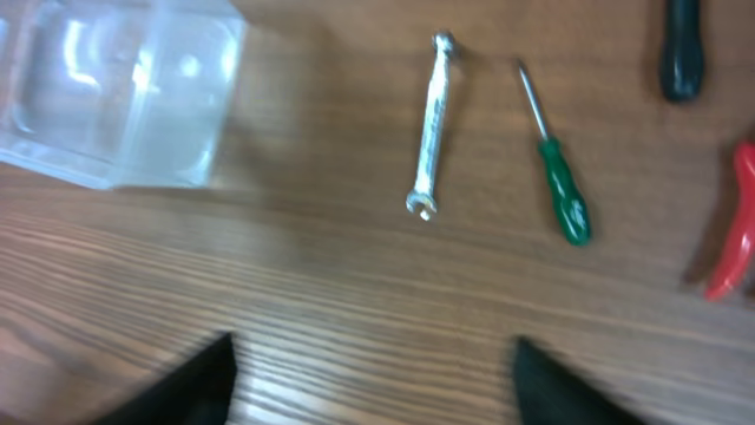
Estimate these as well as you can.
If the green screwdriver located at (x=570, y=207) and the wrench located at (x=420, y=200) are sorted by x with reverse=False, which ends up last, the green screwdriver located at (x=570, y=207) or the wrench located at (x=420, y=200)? The green screwdriver
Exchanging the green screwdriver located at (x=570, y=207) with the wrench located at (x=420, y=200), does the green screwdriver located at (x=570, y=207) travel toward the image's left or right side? Left
